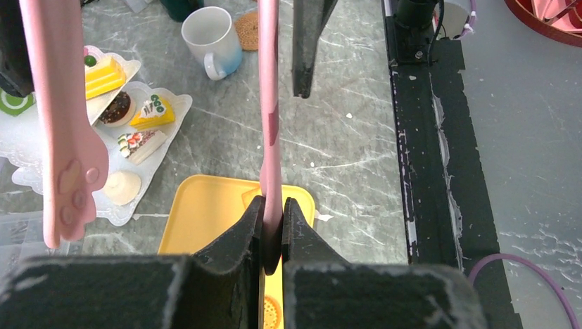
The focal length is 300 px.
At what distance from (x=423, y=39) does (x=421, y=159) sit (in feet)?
0.74

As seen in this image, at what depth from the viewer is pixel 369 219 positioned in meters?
0.45

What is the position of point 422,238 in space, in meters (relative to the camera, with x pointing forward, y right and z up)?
(0.425, 0.185, -0.104)

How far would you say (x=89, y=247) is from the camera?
18.75 inches

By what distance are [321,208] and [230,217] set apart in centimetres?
14.0

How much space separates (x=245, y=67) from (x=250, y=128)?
0.13 m

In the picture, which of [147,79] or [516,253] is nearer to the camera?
[516,253]

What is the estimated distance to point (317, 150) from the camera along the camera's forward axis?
0.50m

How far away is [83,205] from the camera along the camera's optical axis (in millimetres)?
130

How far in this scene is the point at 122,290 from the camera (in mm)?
32

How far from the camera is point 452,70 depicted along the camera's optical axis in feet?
1.70

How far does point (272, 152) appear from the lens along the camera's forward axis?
0.340 ft

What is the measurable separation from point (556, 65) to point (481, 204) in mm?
290

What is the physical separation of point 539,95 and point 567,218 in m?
0.20

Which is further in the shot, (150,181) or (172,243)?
(150,181)

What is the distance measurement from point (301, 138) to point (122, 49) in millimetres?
439

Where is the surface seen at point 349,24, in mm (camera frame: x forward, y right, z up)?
(589, 113, 273)

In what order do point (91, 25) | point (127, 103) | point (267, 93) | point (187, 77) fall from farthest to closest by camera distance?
point (91, 25) → point (187, 77) → point (127, 103) → point (267, 93)

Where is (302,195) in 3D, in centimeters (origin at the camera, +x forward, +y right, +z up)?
(46.6, 1.8, -4.7)

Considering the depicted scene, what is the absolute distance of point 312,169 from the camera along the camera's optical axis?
48.4 centimetres

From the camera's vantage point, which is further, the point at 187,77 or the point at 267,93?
the point at 187,77

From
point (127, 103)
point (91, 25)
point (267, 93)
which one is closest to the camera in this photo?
point (267, 93)

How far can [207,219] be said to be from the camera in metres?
0.47
